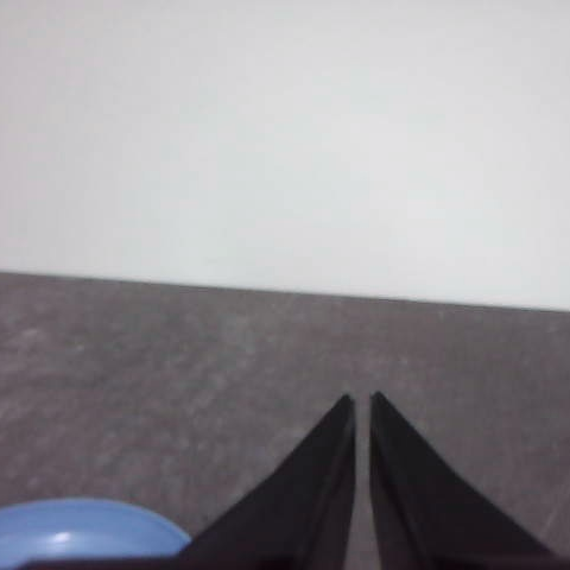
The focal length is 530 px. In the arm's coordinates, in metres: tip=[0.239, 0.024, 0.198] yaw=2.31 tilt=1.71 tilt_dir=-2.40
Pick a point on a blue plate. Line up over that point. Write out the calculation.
Blue plate: at (61, 529)
Spot straight below the gripper: below the picture
Gap right in the picture ≈ -0.176 m
Gap up in the picture ≈ 0.156 m
Picture right, in the arm's axes = (cos(yaw), sin(yaw)) = (cos(2.31), sin(2.31)) = (-0.674, 0.739)
Picture up, in the arm's axes = (-sin(yaw), cos(yaw)) = (-0.739, -0.674)
Move = gap right · picture right + gap up · picture up = -0.176 · (-0.674, 0.739) + 0.156 · (-0.739, -0.674) = (0.003, -0.235) m
Target = tip + move = (0.239, 0.024) + (0.003, -0.235) = (0.242, -0.211) m
Distance to move = √(0.003² + (-0.235)²) = 0.235 m
Lined up to begin with (within 0.02 m)? 0.235 ≥ 0.02, so no
